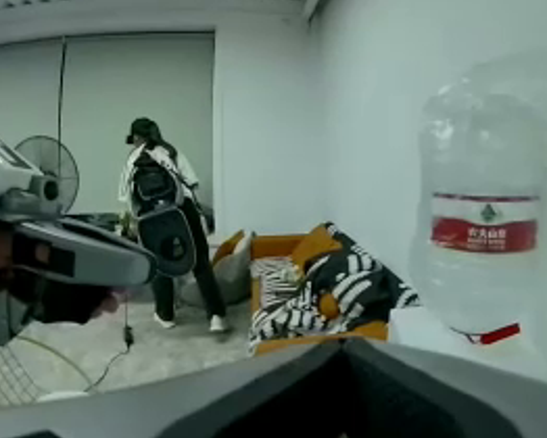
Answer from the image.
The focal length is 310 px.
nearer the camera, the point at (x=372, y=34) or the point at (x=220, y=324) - the point at (x=372, y=34)
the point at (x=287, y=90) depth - 3.30 meters
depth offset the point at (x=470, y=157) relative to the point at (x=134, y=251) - 0.24 meters
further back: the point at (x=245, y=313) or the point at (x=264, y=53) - the point at (x=264, y=53)
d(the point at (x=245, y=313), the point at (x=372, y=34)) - 2.29 meters
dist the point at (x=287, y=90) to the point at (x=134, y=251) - 3.38 meters
